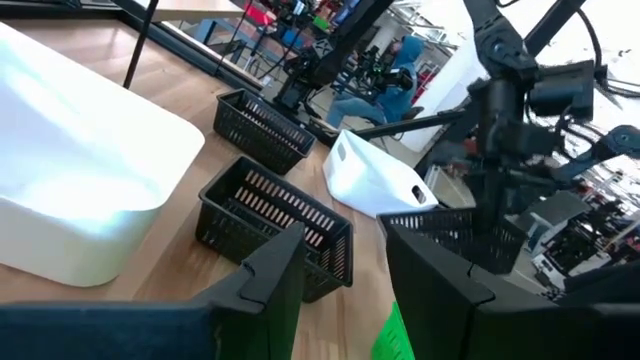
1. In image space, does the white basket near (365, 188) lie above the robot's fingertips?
Yes
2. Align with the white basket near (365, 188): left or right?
Right
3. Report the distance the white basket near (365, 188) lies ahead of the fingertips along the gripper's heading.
41.7 cm
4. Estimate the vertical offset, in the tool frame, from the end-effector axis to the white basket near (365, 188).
Down: 14.1 cm
